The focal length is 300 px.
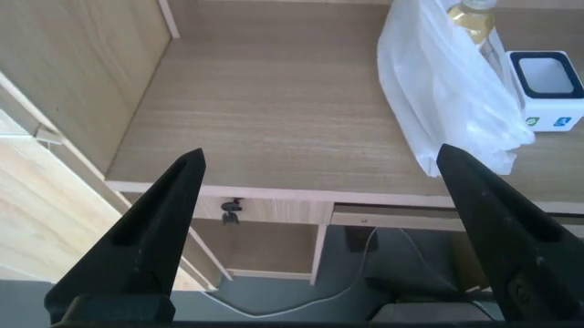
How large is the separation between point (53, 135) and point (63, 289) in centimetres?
31.6

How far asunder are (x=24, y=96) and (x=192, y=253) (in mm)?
519

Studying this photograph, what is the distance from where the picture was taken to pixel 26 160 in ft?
1.090

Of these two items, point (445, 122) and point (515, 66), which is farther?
point (515, 66)

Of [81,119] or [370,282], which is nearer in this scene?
[81,119]

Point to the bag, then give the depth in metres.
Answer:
(448, 91), 0.337 metres

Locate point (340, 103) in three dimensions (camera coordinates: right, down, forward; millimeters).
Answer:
(82, -104, 465)

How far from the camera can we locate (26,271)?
78.9cm

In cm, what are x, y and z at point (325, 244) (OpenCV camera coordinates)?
(12.9, 25.1, 103.2)

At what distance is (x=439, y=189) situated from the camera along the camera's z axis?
0.381 meters

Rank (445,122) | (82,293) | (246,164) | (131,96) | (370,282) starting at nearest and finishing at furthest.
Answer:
1. (82,293)
2. (445,122)
3. (246,164)
4. (131,96)
5. (370,282)

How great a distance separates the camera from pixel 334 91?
48.0 cm

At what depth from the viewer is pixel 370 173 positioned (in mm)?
393

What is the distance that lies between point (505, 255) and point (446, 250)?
3.509 ft

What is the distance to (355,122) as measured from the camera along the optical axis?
1.454 feet

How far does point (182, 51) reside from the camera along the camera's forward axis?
53.6 cm

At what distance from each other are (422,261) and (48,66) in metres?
1.057

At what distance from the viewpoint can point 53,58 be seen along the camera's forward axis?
1.003 feet
